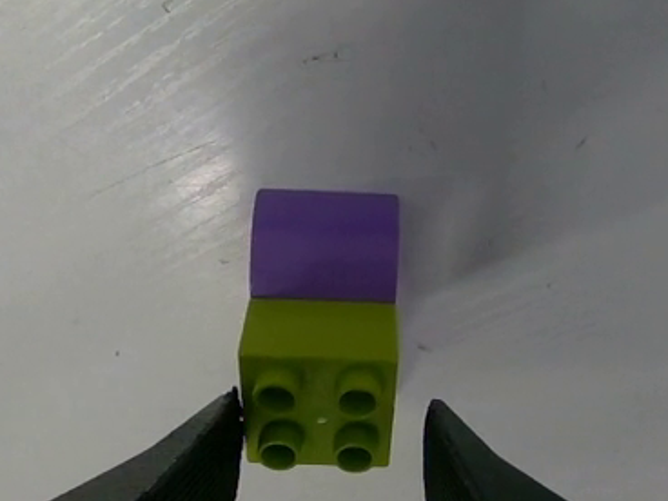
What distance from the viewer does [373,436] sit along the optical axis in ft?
0.470

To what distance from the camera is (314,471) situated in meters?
0.209

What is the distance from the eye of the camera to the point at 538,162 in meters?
0.154

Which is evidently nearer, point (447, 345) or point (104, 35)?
point (104, 35)

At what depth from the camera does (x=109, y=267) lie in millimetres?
174

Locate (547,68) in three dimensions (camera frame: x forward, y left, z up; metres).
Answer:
(0.143, -0.042, 0.036)

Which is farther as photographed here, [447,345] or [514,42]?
[447,345]

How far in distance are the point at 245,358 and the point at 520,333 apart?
0.077 m

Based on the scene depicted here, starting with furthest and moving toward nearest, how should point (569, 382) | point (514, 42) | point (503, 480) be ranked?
point (569, 382), point (514, 42), point (503, 480)

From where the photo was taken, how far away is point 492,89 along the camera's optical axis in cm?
14.6

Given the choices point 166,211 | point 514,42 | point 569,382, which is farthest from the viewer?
point 569,382

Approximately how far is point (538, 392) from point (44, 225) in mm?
132

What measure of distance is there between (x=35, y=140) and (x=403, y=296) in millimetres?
90

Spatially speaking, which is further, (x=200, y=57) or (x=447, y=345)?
(x=447, y=345)

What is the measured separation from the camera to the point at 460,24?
5.52 inches

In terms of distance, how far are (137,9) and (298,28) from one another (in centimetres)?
3.1

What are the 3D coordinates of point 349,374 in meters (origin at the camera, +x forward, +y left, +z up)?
(0.136, -0.003, -0.024)

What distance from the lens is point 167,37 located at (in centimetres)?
14.5

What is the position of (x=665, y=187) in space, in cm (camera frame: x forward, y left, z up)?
(15.6, -7.3, 1.4)

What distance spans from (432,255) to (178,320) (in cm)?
6.6

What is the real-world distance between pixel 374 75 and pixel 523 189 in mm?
42

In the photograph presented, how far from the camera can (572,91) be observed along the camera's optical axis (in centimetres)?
14.6

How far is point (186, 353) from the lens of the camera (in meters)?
0.187
